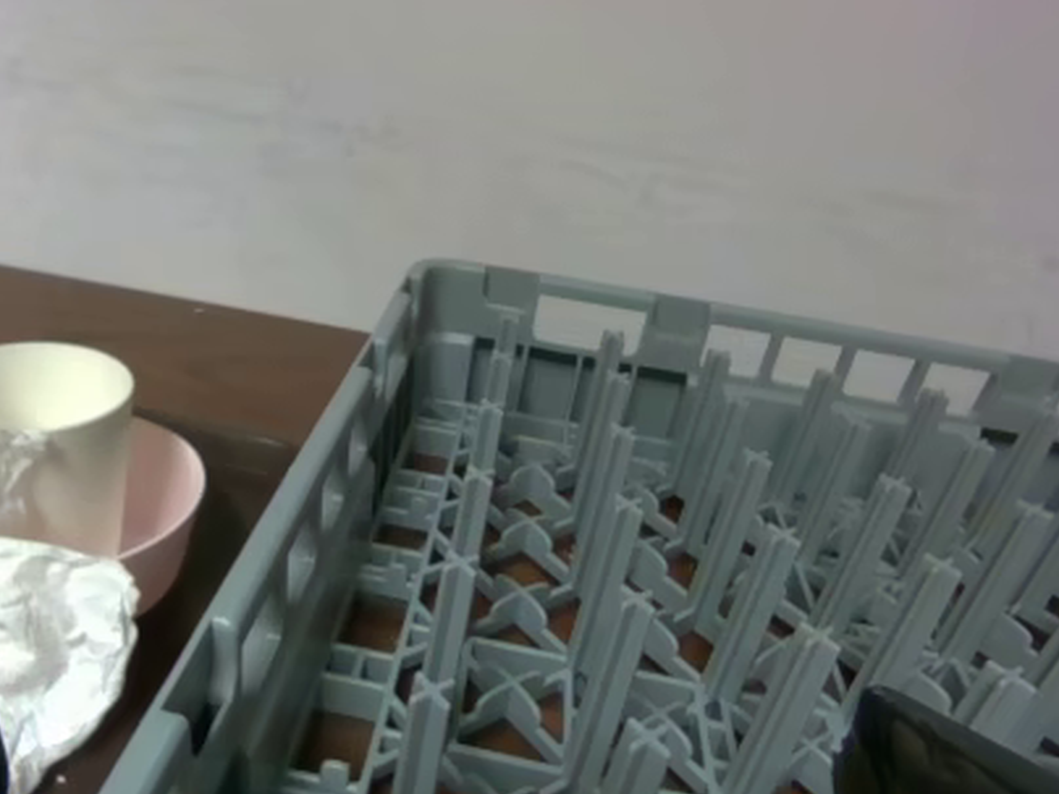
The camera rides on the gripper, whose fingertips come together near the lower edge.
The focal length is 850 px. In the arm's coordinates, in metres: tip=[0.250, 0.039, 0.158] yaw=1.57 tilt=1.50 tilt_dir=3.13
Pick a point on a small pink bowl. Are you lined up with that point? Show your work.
Small pink bowl: pixel (166, 470)
Going straight down, the gripper lands: below the picture
Error right in the picture ≈ -0.097 m
Error up in the picture ≈ 0.262 m
Picture right, in the arm's axes = (cos(yaw), sin(yaw)) = (cos(1.57), sin(1.57)) = (0.001, 1.000)
Picture up, in the arm's axes = (-sin(yaw), cos(yaw)) = (-1.000, 0.001)
Move = error right * picture right + error up * picture up = -0.097 * (0.001, 1.000) + 0.262 * (-1.000, 0.001) = (-0.262, -0.097) m
Target = tip + move = (0.250, 0.039) + (-0.262, -0.097) = (-0.012, -0.058) m
Distance to move = sqrt((-0.262)^2 + (-0.097)^2) = 0.279 m
Lined up (within 0.02 m)? 0.279 >= 0.02, so no
